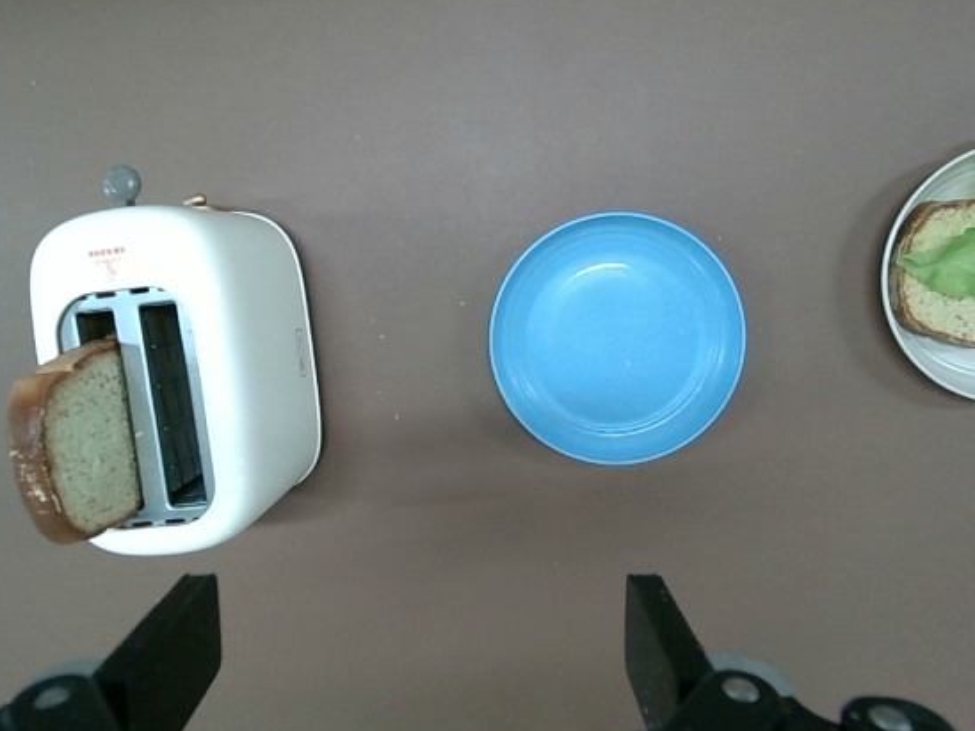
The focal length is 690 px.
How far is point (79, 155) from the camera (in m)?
0.574
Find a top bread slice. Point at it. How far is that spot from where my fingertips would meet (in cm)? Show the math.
Where the fingertips would meet: at (424, 588), depth ≈ 16.4 cm
Top bread slice: at (68, 413), depth ≈ 37.4 cm
Ahead = object depth - fingertip depth = 37.4 - 16.4 = 21.0 cm
Right of the fingertips ≈ -20.8 cm
Down from the fingertips ≈ -1.5 cm
Distance = √(ahead² + right² + down²) = √(21.0² + (-20.8)² + (-1.5)²) = 29.6 cm
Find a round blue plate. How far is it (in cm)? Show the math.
Pixel: (618, 329)
Opposite edges: (490, 337), (744, 337)
Size in pixels = 744 - 490 = 254 px
True size ≈ 19.6 cm
Distance = focal length × true size / size in pixels = 690 × 19.6 / 254 = 53.2 cm
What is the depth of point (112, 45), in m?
0.563
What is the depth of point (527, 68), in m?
0.541
